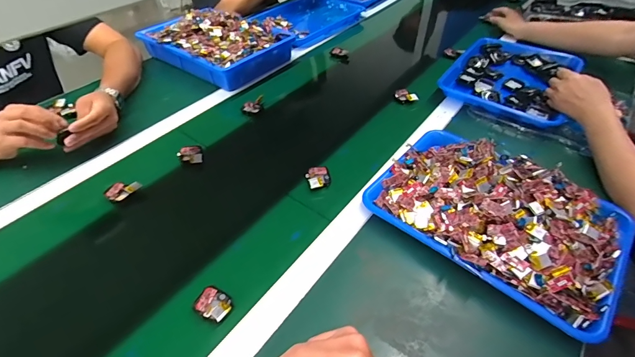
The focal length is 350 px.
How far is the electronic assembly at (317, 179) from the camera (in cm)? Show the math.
Edges: (304, 177), (330, 177)
Physical size: about 4.4 cm
Size in pixels = 330 - 304 = 26 px
Distance from the camera = focal length * physical size / size in pixels = 350 * 4.4 / 26 = 59.2 cm
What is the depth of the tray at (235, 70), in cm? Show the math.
Edges: (135, 35), (290, 55)
Physical size: about 41.2 cm
Size in pixels = sqrt((290 - 135)^2 + (55 - 35)^2) = 156 px
Distance from the camera = focal length * physical size / size in pixels = 350 * 41.2 / 156 = 92.4 cm
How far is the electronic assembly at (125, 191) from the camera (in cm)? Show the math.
Edges: (109, 200), (136, 181)
Physical size: about 5.5 cm
Size in pixels = sqrt((136 - 109)^2 + (200 - 181)^2) = 33 px
Distance from the camera = focal length * physical size / size in pixels = 350 * 5.5 / 33 = 58.3 cm
